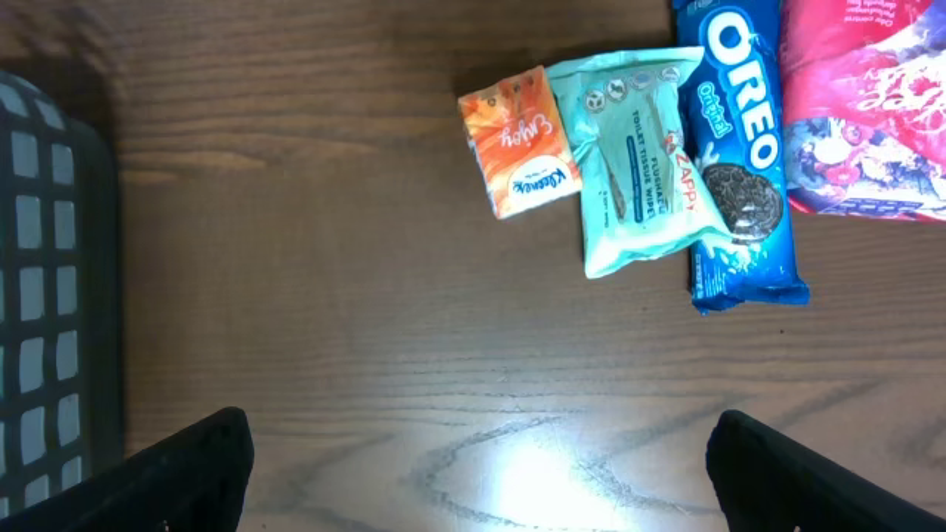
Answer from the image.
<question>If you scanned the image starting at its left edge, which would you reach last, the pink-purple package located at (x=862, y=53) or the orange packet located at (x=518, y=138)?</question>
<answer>the pink-purple package</answer>
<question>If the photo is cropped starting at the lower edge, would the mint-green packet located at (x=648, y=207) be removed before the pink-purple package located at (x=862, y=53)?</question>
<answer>yes</answer>
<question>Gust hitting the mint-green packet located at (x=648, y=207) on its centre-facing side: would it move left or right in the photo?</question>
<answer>right</answer>
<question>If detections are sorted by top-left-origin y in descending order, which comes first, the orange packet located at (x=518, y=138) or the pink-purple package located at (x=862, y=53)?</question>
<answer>the orange packet</answer>
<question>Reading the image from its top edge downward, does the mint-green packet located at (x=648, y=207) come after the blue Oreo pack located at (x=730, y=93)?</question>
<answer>yes</answer>
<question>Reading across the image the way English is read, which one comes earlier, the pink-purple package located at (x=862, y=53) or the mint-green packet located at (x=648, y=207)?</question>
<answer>the mint-green packet</answer>
